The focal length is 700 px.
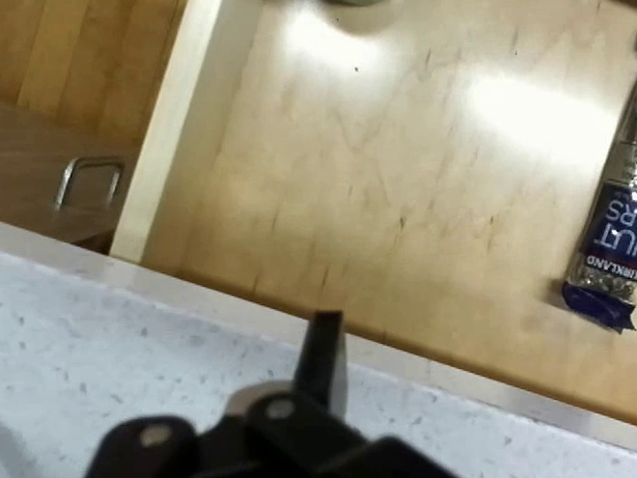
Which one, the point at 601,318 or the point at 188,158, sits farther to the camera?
the point at 601,318

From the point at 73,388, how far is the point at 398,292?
0.191 m

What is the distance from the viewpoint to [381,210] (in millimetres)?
376

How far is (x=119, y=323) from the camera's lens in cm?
22.9

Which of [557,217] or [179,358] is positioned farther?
[557,217]

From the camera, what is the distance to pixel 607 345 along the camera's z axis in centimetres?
37.8

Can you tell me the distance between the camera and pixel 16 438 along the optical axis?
0.236 meters

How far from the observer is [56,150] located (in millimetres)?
732

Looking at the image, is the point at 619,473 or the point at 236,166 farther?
the point at 236,166

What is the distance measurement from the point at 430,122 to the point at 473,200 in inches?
1.87

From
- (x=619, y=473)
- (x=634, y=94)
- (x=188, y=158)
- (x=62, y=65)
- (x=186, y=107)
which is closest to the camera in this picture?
(x=619, y=473)

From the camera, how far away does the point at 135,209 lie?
11.44 inches

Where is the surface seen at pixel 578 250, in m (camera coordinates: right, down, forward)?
(0.142, 0.006, 0.372)

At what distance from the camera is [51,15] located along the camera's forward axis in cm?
106.8

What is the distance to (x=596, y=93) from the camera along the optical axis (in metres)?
0.362

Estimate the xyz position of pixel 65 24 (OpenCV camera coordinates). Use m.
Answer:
(-0.358, -0.306, 1.069)

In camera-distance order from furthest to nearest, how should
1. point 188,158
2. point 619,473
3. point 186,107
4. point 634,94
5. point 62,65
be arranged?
point 62,65 → point 634,94 → point 188,158 → point 186,107 → point 619,473

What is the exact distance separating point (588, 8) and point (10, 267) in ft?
0.973

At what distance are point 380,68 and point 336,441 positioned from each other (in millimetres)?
291

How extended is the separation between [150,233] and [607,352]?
253 mm

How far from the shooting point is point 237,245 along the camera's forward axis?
38.2 cm

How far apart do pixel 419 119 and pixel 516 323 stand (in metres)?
0.124

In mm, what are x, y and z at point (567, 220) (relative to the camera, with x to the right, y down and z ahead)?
(135, -10, 371)
